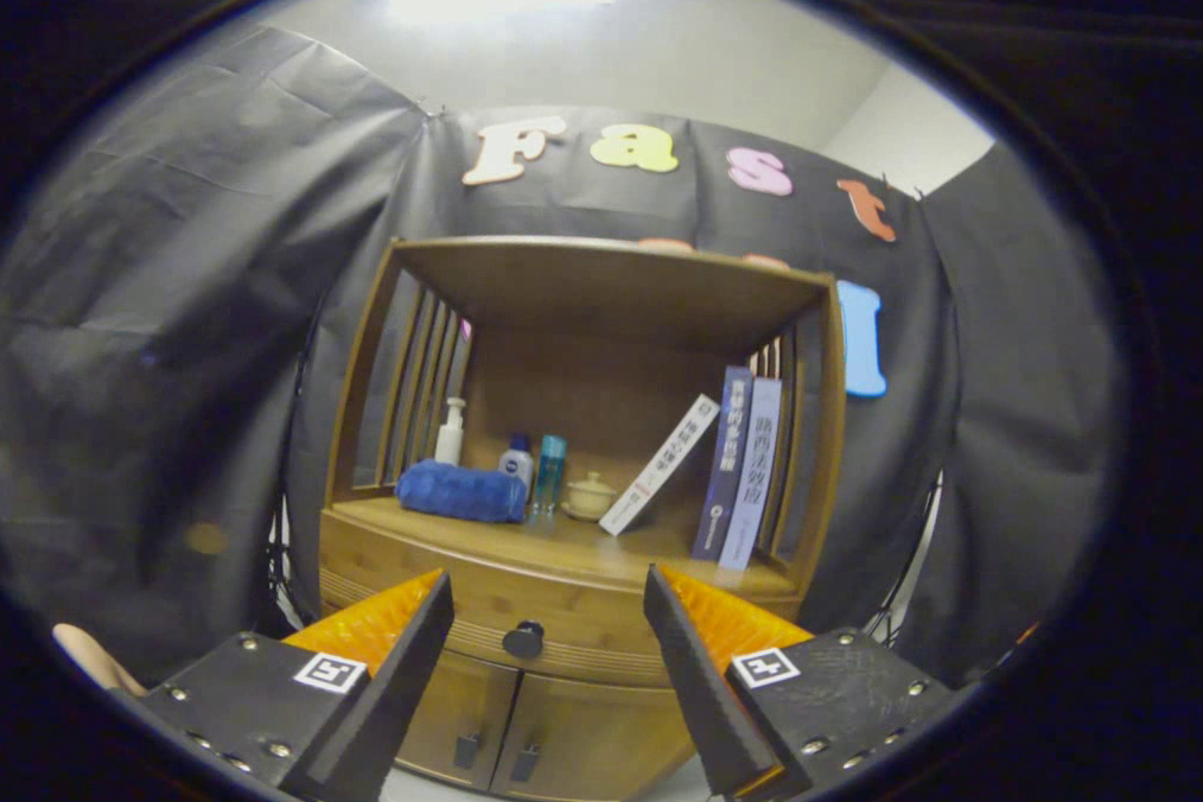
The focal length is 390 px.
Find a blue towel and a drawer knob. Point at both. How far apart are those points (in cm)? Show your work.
Blue towel: pixel (440, 489), depth ≈ 46.6 cm
Drawer knob: pixel (524, 640), depth ≈ 30.0 cm
Difference in the image plane ≈ 17.4 cm
Depth difference = 46.6 - 30.0 = 16.6 cm
Total distance = √(difference in the image plane² + depth difference²) = √(17.4² + 16.6²) = 24.0 cm
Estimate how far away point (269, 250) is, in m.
0.551
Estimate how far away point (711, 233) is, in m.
0.750
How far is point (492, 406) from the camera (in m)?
0.733
